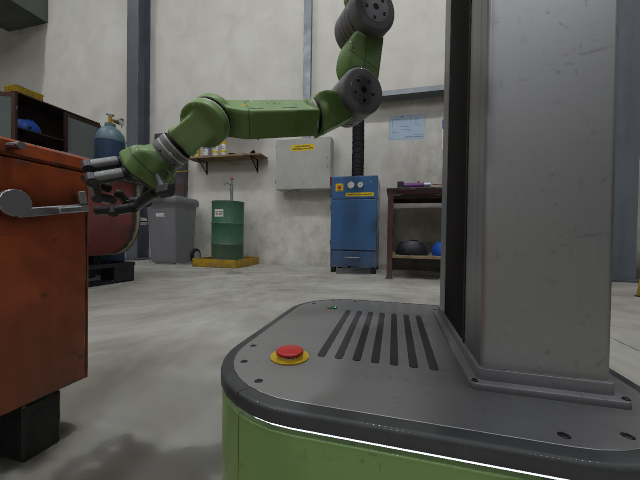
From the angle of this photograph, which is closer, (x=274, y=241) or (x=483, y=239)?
(x=483, y=239)

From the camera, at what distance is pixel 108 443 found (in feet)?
1.807

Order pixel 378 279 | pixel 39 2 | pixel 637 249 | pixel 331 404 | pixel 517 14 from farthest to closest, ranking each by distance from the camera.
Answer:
pixel 39 2
pixel 637 249
pixel 378 279
pixel 517 14
pixel 331 404

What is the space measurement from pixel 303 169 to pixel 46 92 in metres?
4.901

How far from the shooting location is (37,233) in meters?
0.511

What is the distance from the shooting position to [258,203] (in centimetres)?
398.9

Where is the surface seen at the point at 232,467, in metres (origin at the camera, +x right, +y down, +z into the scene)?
(-0.087, 0.226, 0.289)

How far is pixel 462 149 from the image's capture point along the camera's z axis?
38.8 cm

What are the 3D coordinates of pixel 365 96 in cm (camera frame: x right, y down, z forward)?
(9.3, -29.2, 59.2)

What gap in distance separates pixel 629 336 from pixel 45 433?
191.6 centimetres

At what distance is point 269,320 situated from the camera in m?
1.359

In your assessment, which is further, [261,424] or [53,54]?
[53,54]

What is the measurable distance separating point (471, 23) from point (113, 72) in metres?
5.944

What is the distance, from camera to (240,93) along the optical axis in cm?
403.9

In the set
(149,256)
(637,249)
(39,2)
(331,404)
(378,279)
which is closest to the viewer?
(331,404)

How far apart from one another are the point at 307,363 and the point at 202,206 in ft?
13.996

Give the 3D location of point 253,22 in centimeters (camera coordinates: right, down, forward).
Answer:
(-91.1, -297.8, 397.9)

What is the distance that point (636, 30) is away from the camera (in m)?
2.764

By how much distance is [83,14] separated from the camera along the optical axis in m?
4.718

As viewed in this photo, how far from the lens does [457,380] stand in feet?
0.998

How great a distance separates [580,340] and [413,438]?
189 mm

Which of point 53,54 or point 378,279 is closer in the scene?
point 378,279

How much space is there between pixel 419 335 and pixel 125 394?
28.73 inches
